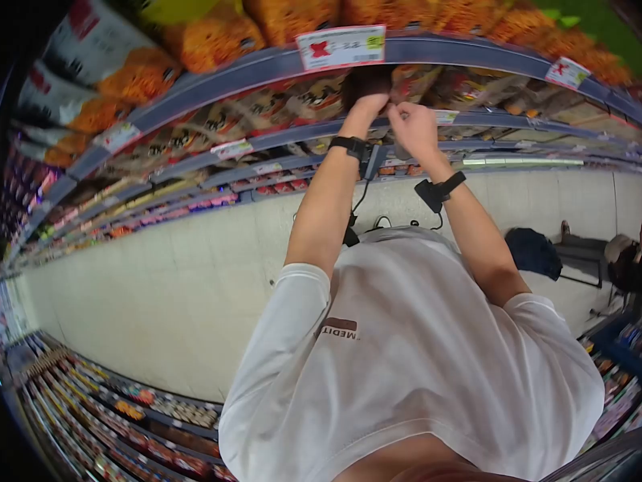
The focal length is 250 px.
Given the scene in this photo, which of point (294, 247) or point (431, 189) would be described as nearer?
point (294, 247)

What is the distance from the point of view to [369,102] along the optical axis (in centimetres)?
38.8

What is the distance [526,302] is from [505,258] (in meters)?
0.11

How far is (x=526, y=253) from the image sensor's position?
111.4 centimetres

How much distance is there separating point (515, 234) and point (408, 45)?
5.088ft

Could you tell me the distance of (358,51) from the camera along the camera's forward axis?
23.0cm

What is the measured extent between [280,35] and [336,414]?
385 millimetres

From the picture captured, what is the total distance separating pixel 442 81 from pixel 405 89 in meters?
0.10

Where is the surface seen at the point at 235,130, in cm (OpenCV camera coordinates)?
(-18.6, -23.2, 46.5)

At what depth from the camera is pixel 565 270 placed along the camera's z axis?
845 millimetres

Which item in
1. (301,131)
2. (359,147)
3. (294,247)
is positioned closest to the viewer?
(294,247)

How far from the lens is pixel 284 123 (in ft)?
1.65

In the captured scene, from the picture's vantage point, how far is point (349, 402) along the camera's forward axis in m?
0.19

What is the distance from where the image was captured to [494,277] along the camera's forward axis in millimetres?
333

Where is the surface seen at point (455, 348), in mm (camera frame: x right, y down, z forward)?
(136, 112, 208)

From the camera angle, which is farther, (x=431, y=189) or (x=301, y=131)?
(x=301, y=131)

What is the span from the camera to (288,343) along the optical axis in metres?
0.25

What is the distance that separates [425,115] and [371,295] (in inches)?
12.94

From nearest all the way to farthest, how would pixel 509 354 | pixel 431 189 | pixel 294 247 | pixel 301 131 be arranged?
pixel 509 354 < pixel 294 247 < pixel 431 189 < pixel 301 131

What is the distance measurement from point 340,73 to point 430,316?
378 millimetres

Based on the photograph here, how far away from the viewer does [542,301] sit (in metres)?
0.24

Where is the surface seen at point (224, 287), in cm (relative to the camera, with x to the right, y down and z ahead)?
(-71.7, 34.0, 171.1)

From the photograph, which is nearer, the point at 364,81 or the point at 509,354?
the point at 509,354
